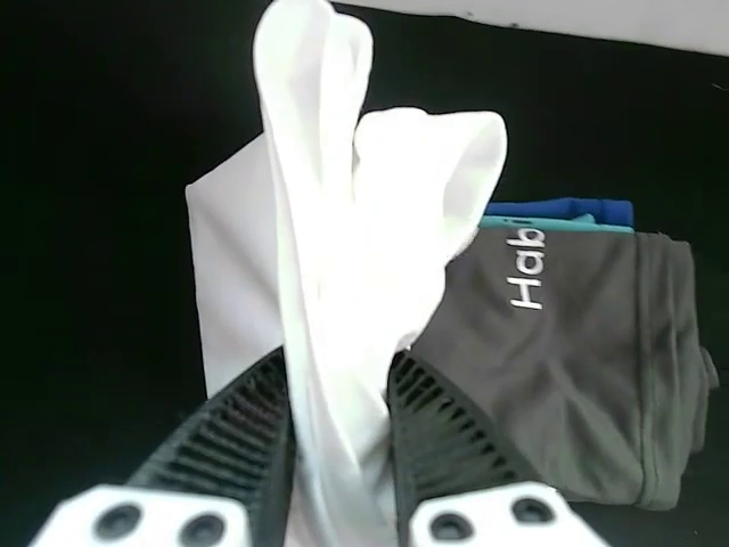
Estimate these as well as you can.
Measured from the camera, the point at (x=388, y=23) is 39 cm away.
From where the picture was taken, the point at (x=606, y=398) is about 27 cm away.
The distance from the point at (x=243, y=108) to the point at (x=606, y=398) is 29 cm.
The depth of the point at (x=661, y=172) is 38 cm.
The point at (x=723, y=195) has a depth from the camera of 38 cm.
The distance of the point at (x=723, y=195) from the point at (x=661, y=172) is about 5 cm.
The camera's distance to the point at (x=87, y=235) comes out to 33 cm.
